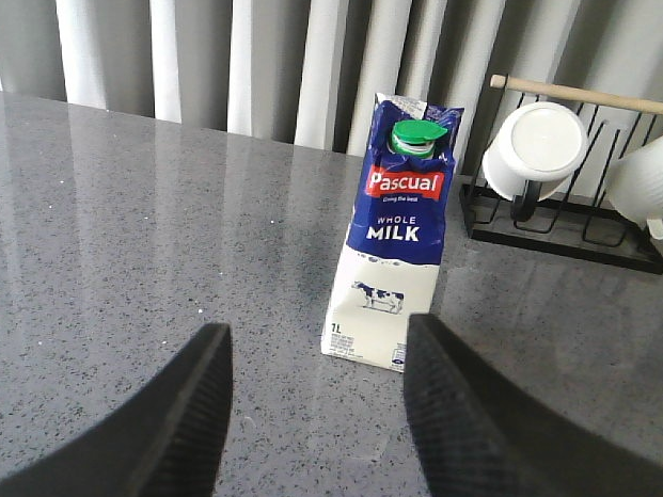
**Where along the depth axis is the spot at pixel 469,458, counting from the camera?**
8.2 cm

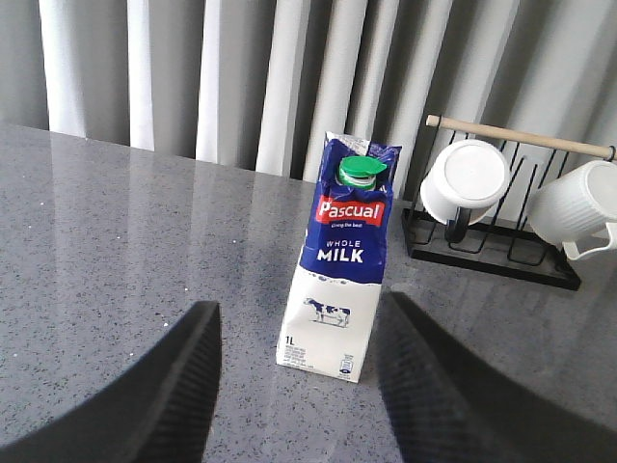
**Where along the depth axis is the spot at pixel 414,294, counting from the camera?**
55.5 cm

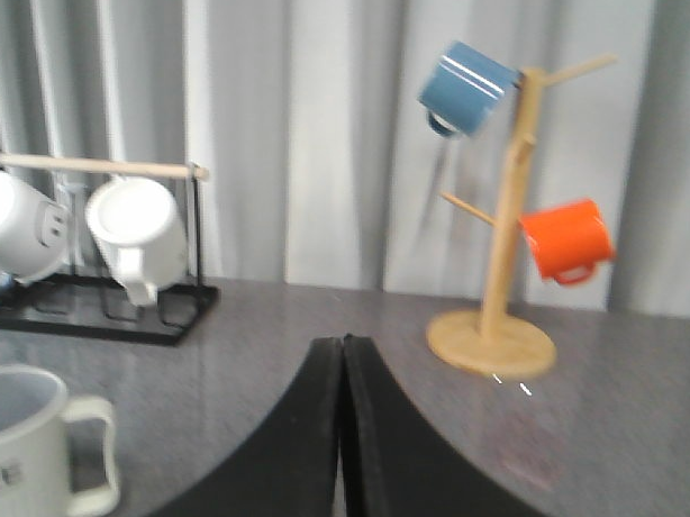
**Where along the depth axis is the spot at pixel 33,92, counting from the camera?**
69.8 cm

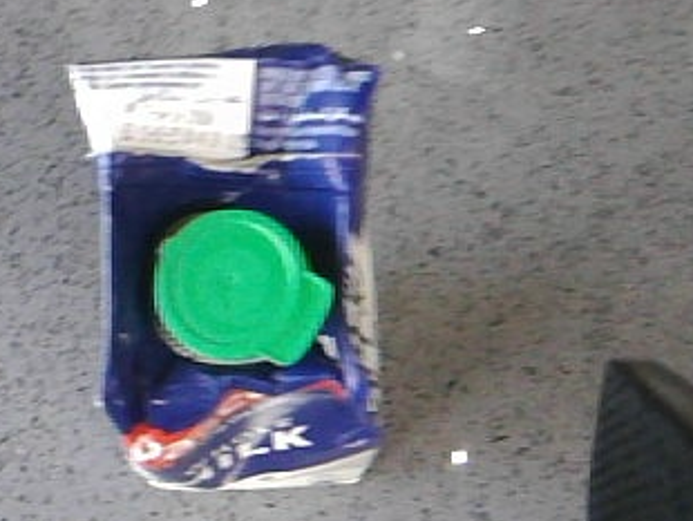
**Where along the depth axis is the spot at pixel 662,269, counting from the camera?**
43.5 cm

